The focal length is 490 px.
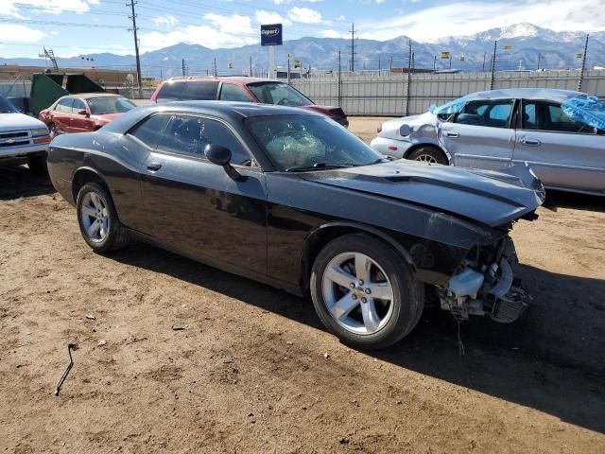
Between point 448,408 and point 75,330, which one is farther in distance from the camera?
point 75,330

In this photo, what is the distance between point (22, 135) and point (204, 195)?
22.1 feet

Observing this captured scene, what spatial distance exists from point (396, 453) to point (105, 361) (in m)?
1.90

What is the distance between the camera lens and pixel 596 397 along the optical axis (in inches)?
110

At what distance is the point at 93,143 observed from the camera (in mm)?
4938

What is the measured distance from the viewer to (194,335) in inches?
137

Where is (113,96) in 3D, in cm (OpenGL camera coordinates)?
(-523, 363, -1363)

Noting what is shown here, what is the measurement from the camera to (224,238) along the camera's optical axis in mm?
3834

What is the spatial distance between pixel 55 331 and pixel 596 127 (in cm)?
687

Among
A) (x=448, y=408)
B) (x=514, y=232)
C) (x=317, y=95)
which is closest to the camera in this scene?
(x=448, y=408)

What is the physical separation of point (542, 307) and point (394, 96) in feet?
80.0

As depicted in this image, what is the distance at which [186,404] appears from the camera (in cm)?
273

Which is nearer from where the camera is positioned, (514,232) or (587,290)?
(587,290)

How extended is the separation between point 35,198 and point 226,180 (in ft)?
18.6

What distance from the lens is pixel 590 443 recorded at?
245cm

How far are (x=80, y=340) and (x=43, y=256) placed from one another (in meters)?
2.08

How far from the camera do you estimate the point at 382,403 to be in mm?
2748

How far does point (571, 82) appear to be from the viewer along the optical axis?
72.7 ft

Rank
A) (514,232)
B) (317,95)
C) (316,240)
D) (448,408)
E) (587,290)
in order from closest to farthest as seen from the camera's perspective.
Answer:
(448,408)
(316,240)
(587,290)
(514,232)
(317,95)

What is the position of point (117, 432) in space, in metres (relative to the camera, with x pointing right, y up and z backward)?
(-0.94, -1.05, -2.51)

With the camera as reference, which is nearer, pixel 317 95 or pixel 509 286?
pixel 509 286

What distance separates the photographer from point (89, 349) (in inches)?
130

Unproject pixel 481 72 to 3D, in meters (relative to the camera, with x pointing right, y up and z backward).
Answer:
(9.40, 8.11, -25.81)
